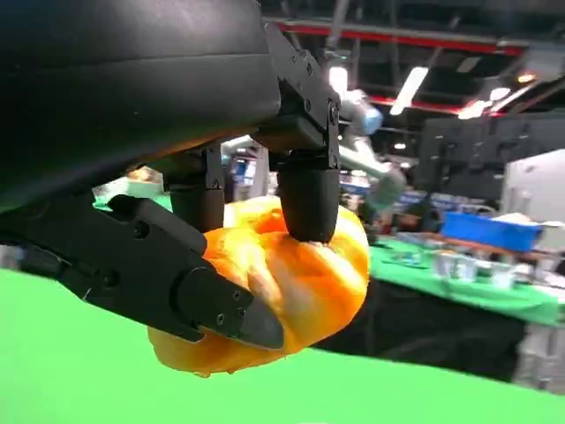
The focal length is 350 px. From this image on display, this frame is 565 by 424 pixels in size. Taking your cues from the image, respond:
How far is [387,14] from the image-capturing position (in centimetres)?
301.8

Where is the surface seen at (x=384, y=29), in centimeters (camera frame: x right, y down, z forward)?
(85.2, -161.9, 302.8)

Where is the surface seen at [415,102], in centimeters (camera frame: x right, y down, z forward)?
(158.6, -138.5, 429.1)

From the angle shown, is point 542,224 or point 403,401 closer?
point 403,401

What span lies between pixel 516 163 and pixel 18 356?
5.885 feet

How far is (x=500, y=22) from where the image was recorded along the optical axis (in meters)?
2.81

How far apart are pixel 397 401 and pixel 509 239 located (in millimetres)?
730

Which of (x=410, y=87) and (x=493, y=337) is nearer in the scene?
(x=493, y=337)

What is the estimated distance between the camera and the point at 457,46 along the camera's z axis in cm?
302.0

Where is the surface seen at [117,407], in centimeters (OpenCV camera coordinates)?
(-15.9, 18.3, 32.2)

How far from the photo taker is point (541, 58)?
2889 millimetres

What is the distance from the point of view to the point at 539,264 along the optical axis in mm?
1029

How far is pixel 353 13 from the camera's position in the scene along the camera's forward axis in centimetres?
306.4

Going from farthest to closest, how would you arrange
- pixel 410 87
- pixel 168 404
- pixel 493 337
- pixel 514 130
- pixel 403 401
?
pixel 410 87 → pixel 514 130 → pixel 493 337 → pixel 403 401 → pixel 168 404

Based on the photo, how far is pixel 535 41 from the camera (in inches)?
111.38

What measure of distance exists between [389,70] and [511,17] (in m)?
1.30

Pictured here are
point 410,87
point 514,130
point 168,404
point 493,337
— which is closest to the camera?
point 168,404

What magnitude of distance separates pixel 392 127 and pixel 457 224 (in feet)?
12.16

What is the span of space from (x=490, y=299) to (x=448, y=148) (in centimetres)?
171.8

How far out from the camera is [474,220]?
997 mm

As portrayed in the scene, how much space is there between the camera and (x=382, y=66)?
3.83 m

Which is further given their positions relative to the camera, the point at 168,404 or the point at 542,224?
the point at 542,224

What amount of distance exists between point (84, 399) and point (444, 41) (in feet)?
11.54
